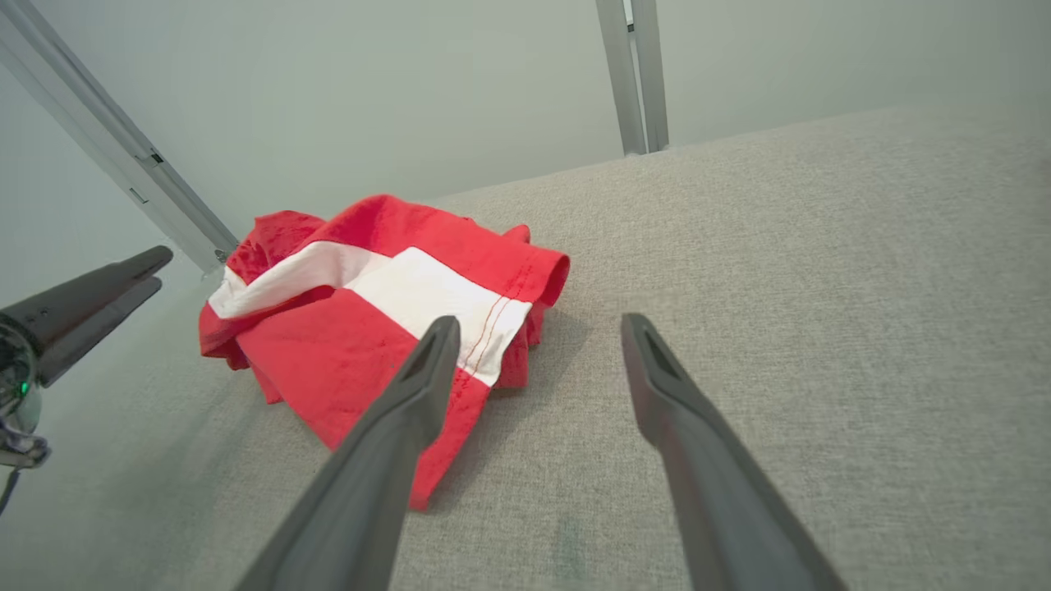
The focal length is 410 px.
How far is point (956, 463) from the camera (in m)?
0.13
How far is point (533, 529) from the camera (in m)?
0.17
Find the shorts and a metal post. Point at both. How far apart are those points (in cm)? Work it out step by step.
Shorts: at (362, 328), depth ≈ 19.7 cm
Metal post: at (626, 74), depth ≈ 59.8 cm
Difference in the image plane ≈ 41.3 cm
Depth difference = 59.8 − 19.7 = 40.1 cm
Total distance = √(difference in the image plane² + depth difference²) = √(41.3² + 40.1²) = 57.6 cm
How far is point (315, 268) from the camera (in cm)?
23.4
